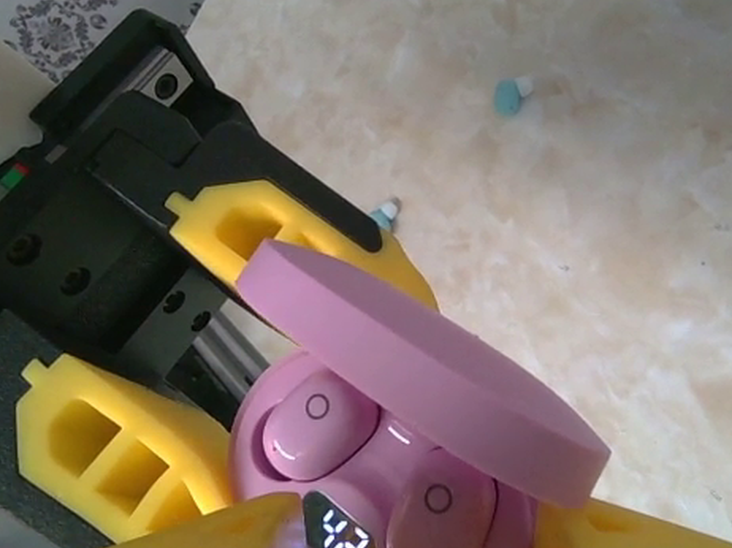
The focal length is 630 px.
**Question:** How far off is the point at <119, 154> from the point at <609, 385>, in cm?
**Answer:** Roughly 27.5 cm in a straight line.

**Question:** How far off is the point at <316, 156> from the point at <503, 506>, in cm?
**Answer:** Roughly 40.3 cm in a straight line.

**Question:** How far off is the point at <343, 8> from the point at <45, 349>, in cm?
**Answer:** Roughly 43.3 cm in a straight line.

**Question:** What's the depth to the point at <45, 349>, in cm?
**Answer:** Its depth is about 11.2 cm.

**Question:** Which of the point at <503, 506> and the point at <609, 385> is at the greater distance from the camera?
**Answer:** That would be the point at <609, 385>.

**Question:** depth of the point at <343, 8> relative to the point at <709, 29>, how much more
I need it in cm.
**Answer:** The point at <343, 8> is 16.4 cm farther back.

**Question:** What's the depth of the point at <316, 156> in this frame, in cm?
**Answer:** About 47.1 cm.

